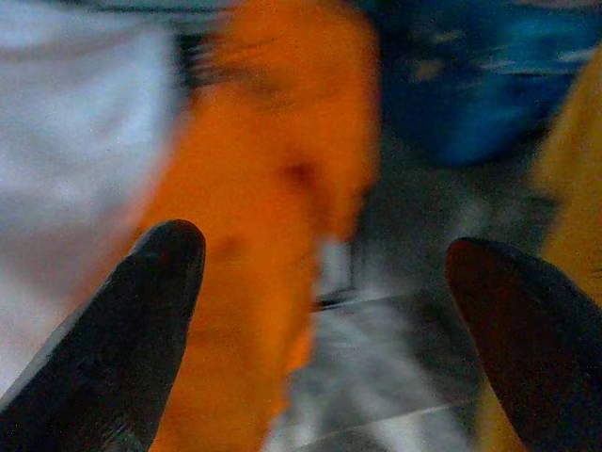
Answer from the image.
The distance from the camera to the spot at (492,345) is 8 centimetres.
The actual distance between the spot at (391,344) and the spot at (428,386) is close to 12 centimetres.
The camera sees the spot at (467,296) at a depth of 9 centimetres.
